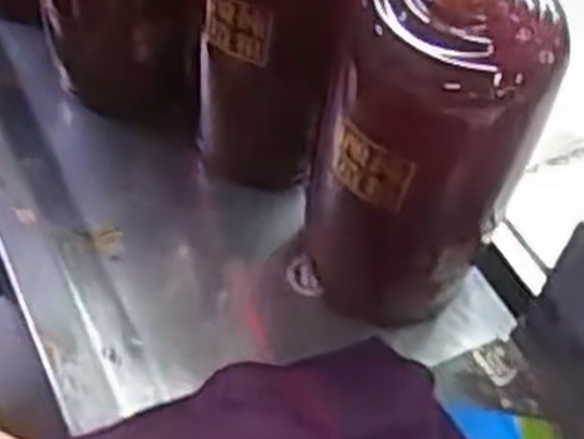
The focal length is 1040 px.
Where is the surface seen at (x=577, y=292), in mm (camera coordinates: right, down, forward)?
(112, 28, 428)

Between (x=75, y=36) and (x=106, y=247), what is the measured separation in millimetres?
120

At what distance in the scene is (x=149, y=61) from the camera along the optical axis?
0.513 m

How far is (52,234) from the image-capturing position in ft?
1.591

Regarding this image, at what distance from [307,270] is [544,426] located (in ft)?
0.391

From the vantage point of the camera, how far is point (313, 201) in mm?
475

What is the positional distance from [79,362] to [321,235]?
0.121 m

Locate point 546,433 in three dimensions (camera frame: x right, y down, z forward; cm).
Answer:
(10.1, 8.5, 44.1)

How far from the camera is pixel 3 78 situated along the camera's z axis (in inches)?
21.27

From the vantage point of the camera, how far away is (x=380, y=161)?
38.2 centimetres

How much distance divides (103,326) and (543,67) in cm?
22.2

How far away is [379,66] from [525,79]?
0.050 m

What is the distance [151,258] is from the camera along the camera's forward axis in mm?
485

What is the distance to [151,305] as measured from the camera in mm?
473

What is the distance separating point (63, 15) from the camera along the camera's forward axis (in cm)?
52.6

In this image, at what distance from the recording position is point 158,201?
1.655 feet

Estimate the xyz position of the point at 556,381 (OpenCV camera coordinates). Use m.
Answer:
(0.109, 0.066, 0.453)

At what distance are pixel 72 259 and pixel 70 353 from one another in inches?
1.90
